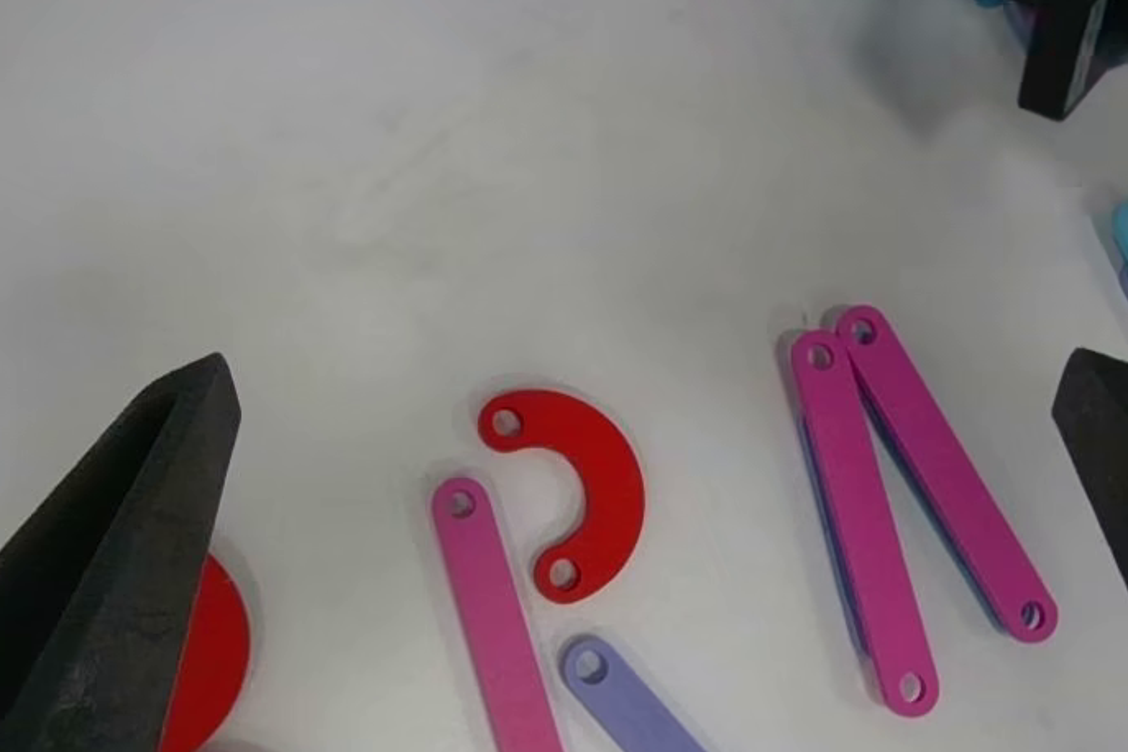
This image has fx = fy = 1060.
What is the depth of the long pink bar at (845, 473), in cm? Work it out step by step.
Real size ≈ 13.0 cm
Opposite edges: (807, 333), (912, 714)
Size in the image = sqrt((912 - 807)^2 + (714 - 333)^2) = 395 px
Distance from the camera = focal length * real size / size in the image = 1060 * 13.0 / 395 = 34.9 cm
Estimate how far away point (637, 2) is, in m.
0.38
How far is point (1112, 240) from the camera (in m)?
0.41
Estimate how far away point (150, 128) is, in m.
0.33
